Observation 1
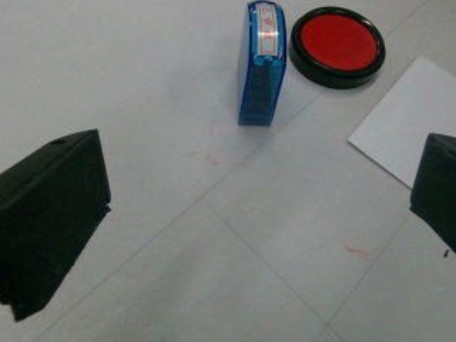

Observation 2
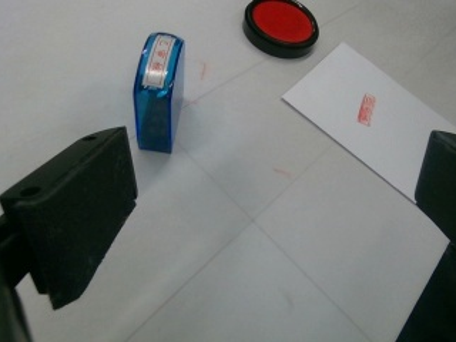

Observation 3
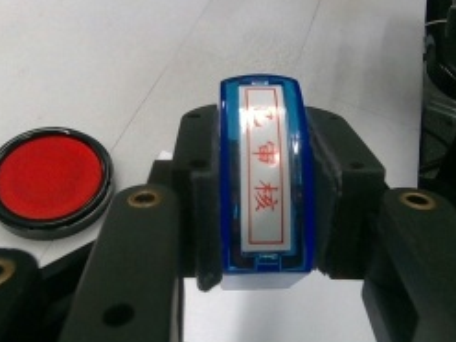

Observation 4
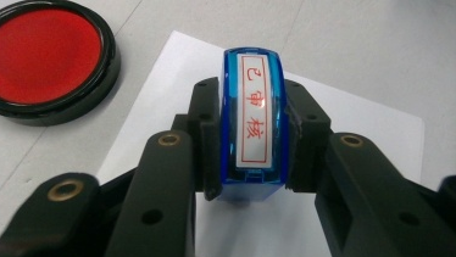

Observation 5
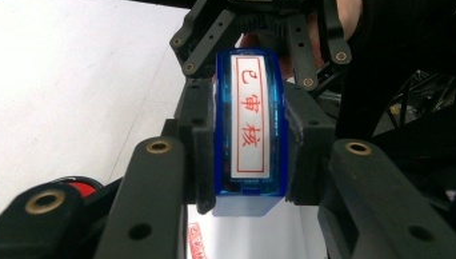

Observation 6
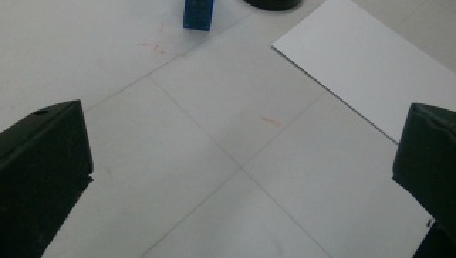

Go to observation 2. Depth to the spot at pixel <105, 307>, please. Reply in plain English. The range from the camera to the spot at pixel <105, 307> is 6.1 inches.
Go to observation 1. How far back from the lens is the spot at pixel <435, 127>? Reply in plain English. Measured from the camera, the spot at pixel <435, 127> is 8.0 inches away.
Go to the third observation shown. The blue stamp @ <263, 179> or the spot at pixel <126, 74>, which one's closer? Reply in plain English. For the spot at pixel <126, 74> versus the blue stamp @ <263, 179>, closer to the camera is the blue stamp @ <263, 179>.
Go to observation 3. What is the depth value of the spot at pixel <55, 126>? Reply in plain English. The distance between the lens and the spot at pixel <55, 126> is 10.2 inches.
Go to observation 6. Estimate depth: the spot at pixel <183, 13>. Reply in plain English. The camera is separated from the spot at pixel <183, 13> by 9.1 inches.
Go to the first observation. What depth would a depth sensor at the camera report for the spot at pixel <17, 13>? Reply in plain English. From where the picture was taken, the spot at pixel <17, 13> is about 9.0 inches away.
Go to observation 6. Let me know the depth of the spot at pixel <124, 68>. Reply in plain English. The spot at pixel <124, 68> lies at roughly 8.3 inches from the camera.
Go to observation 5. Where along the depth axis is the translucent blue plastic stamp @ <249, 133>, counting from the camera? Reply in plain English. From where the picture was taken, the translucent blue plastic stamp @ <249, 133> is about 3.9 inches away.
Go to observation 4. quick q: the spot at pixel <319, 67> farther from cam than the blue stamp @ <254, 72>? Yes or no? yes
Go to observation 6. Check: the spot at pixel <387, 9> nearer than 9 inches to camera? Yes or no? no
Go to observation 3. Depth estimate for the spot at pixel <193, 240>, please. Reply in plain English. Looking through the camera, the spot at pixel <193, 240> is about 3.6 inches away.
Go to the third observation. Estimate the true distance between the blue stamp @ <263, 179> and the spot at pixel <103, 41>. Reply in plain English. The vector from the blue stamp @ <263, 179> to the spot at pixel <103, 41> has a length of 10.2 inches.
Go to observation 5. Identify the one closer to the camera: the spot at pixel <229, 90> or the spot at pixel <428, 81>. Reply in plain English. The spot at pixel <229, 90> and the spot at pixel <428, 81> differ in depth, and the closer of them is the spot at pixel <229, 90>.
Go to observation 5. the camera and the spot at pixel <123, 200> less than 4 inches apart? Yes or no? yes
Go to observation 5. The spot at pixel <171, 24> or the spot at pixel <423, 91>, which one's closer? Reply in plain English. Of the two, the spot at pixel <423, 91> and the spot at pixel <171, 24>, the one nearest the camera is the spot at pixel <171, 24>.
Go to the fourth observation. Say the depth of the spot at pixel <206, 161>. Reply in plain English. From the lens, the spot at pixel <206, 161> is about 3.5 inches away.
